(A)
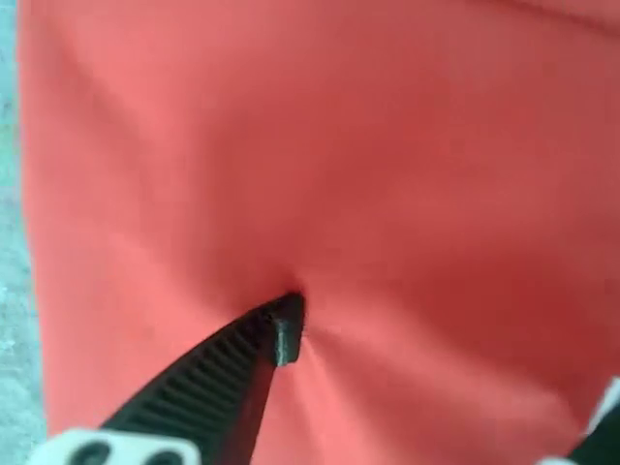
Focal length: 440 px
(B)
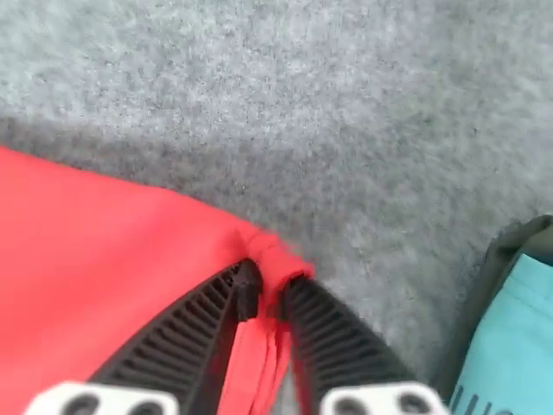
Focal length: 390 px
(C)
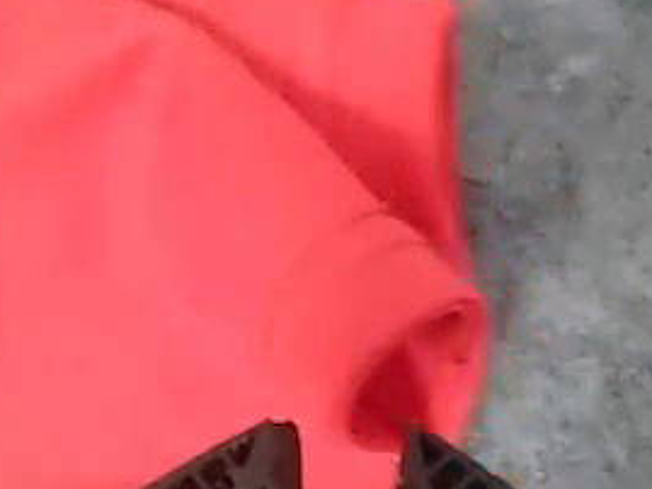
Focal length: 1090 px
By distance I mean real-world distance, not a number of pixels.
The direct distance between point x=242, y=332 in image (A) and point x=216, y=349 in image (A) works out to one centimetre.
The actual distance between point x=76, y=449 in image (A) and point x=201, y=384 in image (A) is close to three centimetres.
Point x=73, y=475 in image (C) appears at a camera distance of twenty-one centimetres.
